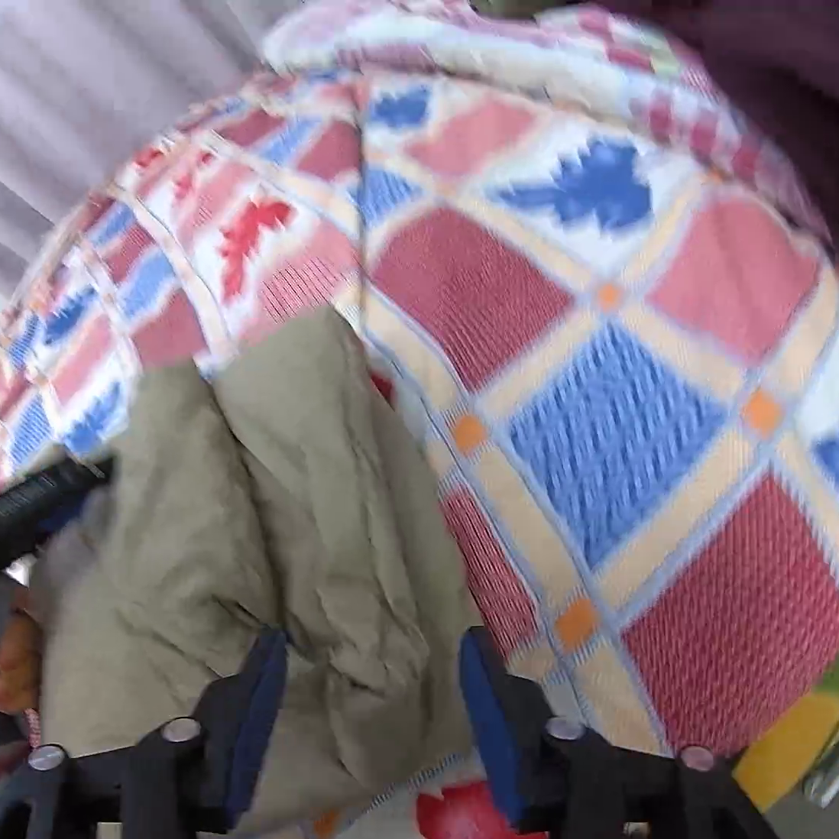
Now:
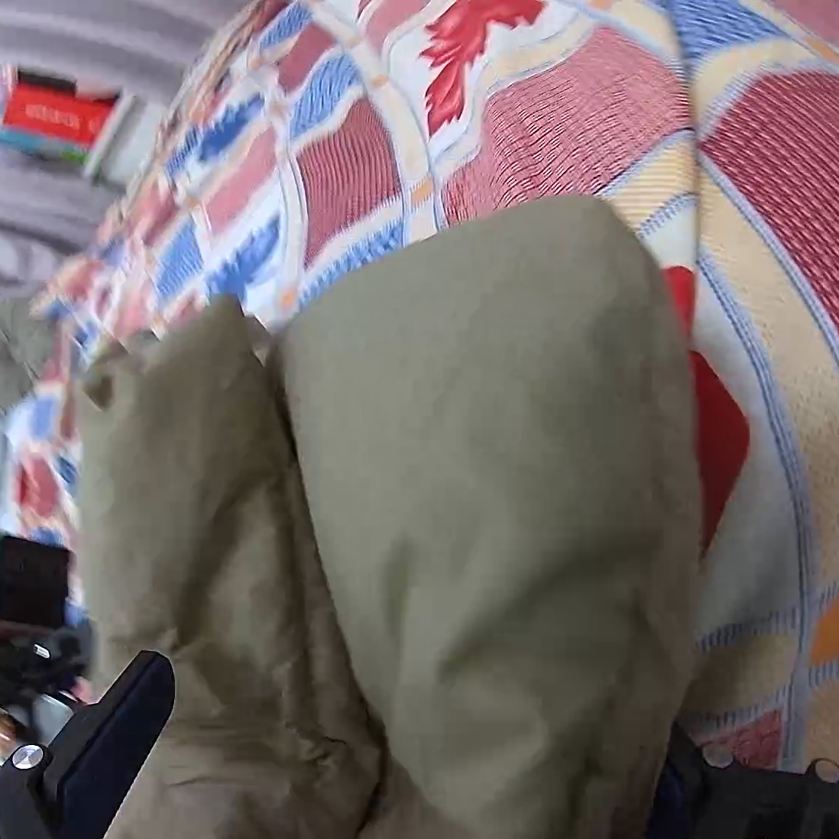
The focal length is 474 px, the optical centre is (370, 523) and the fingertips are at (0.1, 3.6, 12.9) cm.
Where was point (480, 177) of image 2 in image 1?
[256, 328]
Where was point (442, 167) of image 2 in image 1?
[233, 327]
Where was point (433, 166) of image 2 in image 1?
[228, 328]
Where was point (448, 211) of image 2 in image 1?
[239, 351]
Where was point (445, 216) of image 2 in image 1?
[239, 351]
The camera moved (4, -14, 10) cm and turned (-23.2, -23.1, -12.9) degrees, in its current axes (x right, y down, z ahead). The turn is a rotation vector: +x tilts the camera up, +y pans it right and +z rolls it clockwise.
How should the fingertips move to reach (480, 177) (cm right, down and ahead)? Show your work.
Match in image 1: (256, 328)
Lens distortion: too large to triangulate
Depth by eye ~ 18.2 cm
Right of the camera ~ 5.4 cm
Down from the camera ~ -17.0 cm
Offset = (right, down, depth) - fingertips = (5.4, -17.0, 18.2) - (0.1, 3.6, 12.9) = (5.3, -20.6, 5.3) cm
Between the fingers? no
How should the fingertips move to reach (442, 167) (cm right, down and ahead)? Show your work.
Match in image 1: (233, 327)
Lens distortion: too large to triangulate
Depth by eye ~ 21.0 cm
Right of the camera ~ 4.1 cm
Down from the camera ~ -20.2 cm
Offset = (right, down, depth) - fingertips = (4.1, -20.2, 21.0) - (0.1, 3.6, 12.9) = (4.0, -23.8, 8.1) cm
Between the fingers? no
